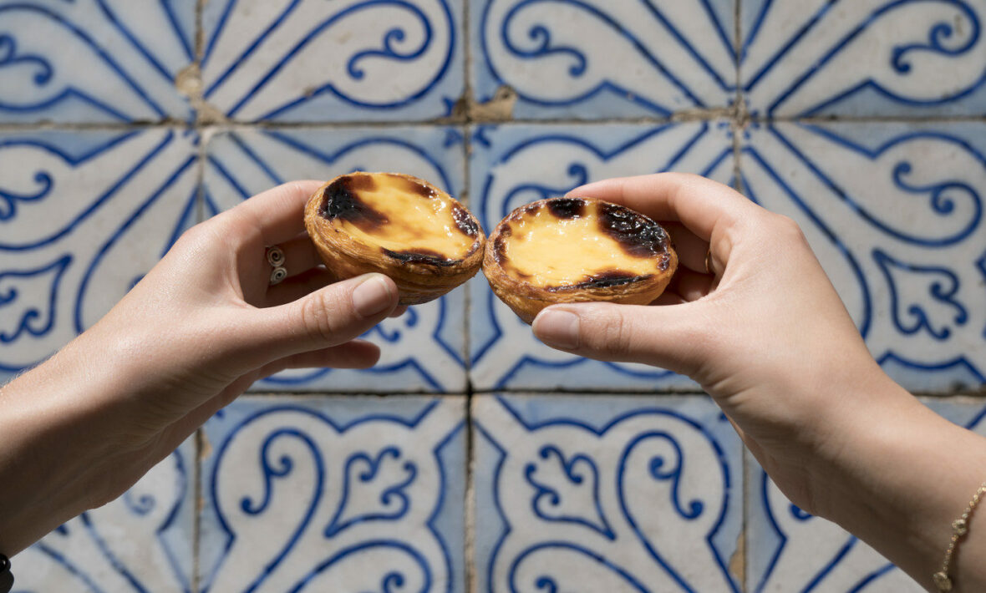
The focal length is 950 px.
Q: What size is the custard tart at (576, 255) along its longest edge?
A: 7.5 cm
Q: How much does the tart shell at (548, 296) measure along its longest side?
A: 7.0 cm
